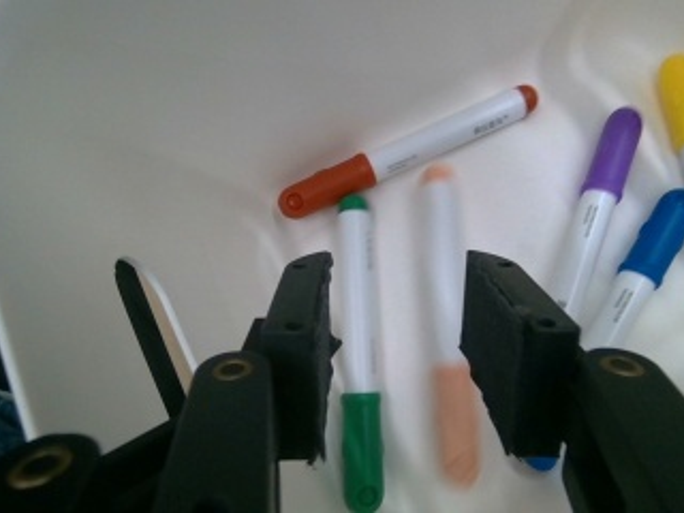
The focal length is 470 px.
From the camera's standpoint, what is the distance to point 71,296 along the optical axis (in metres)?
0.101

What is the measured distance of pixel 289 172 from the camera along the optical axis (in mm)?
208

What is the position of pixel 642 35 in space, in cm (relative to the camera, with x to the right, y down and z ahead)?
(13.8, -10.2, 20.6)

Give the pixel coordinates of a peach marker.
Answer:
(449, 353)

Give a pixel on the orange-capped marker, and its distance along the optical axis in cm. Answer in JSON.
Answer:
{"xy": [402, 150], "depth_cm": 21.8}

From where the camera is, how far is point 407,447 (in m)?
0.198

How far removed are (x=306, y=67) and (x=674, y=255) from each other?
168 mm

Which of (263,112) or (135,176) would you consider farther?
(263,112)

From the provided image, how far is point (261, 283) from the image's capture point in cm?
21.1

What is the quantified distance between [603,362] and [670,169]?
0.187 meters

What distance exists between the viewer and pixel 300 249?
22.4 centimetres

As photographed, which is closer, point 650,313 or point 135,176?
point 135,176

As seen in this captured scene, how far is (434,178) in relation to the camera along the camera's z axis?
0.222 metres

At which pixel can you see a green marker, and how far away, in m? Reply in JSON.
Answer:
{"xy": [360, 353], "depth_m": 0.202}

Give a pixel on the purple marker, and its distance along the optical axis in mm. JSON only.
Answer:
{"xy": [597, 193], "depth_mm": 200}

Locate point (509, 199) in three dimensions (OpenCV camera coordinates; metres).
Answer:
(0.079, -0.027, 0.217)

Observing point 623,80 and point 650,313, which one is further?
point 623,80

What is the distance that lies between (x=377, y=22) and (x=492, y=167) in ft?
0.313

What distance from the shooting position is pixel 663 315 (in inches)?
7.67

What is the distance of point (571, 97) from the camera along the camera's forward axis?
223mm

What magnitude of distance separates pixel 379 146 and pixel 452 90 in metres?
0.042
